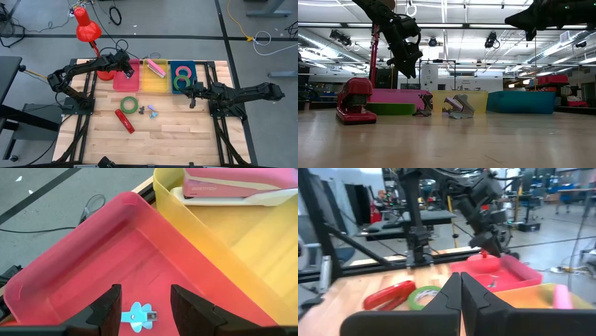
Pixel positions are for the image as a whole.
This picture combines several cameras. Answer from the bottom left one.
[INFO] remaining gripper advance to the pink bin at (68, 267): 12cm
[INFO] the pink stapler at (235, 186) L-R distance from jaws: right by 13cm
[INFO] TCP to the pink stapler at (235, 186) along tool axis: 15cm
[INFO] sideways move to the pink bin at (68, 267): left by 10cm
